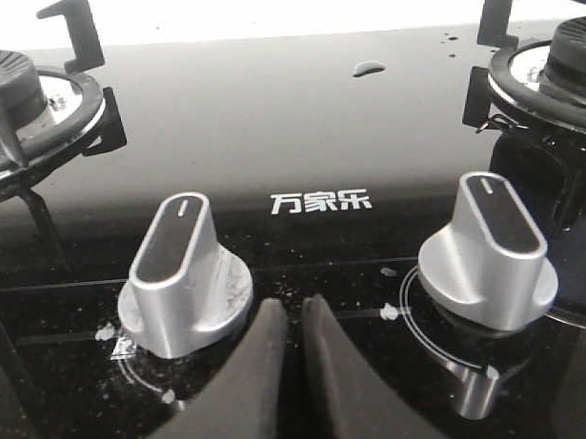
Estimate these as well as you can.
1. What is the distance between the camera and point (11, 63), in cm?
29.5 centimetres
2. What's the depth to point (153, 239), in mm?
144 millimetres
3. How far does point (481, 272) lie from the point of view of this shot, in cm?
14.0 centimetres
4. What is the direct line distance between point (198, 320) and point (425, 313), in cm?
7.9 centimetres
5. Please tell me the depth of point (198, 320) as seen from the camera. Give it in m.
0.143 metres
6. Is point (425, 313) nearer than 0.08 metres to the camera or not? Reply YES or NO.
NO
